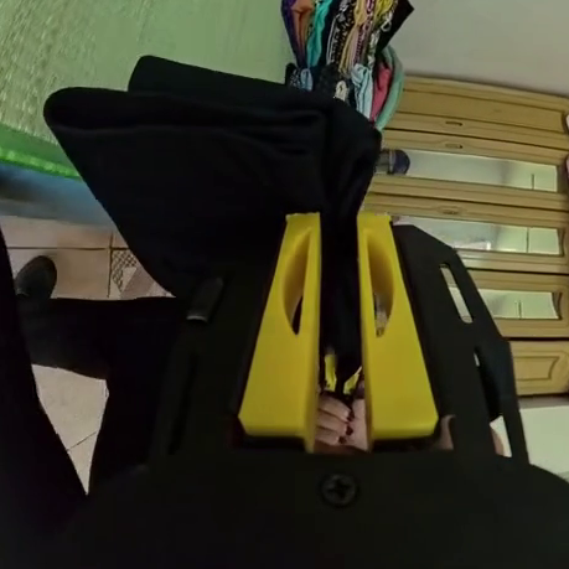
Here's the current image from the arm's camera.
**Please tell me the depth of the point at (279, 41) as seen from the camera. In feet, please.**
2.9 feet

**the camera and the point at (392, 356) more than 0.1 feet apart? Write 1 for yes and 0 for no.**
1

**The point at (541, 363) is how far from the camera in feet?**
6.2 feet

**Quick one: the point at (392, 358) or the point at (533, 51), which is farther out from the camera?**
the point at (533, 51)

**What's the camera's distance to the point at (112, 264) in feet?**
4.2 feet

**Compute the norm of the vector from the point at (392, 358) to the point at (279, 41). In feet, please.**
3.6 feet

